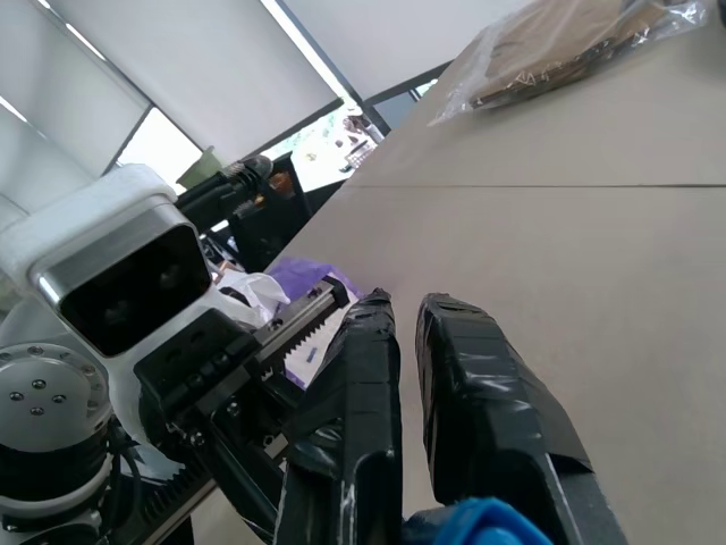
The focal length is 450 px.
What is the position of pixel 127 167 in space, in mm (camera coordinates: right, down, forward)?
(-69, -32, 134)

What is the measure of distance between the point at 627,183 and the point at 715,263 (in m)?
0.090

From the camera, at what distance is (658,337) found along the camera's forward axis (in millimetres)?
199

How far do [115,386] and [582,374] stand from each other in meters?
0.199

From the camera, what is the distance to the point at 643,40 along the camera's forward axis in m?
0.377

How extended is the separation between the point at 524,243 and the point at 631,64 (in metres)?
0.203

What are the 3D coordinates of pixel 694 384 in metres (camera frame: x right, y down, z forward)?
(0.135, 0.045, 0.177)

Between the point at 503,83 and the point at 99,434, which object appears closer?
the point at 99,434

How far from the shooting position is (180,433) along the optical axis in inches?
5.52

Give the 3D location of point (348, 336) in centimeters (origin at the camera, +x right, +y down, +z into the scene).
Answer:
(-0.1, 1.1, 7.4)

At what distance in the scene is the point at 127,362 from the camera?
0.483 ft

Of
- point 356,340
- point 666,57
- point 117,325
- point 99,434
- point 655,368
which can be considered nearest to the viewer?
point 356,340

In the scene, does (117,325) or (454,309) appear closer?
(454,309)

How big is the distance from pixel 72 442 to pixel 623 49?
1.638ft

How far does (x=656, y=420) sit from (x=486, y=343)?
15.4 cm

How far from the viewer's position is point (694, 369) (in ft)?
0.590

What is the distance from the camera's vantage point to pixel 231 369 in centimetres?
14.6

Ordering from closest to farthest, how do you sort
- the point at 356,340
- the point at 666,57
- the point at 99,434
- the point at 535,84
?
the point at 356,340
the point at 99,434
the point at 666,57
the point at 535,84

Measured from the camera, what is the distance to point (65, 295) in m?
0.113

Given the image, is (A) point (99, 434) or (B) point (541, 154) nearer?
(A) point (99, 434)

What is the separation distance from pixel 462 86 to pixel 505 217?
234 mm

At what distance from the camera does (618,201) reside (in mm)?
272

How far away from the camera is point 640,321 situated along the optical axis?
0.210 metres
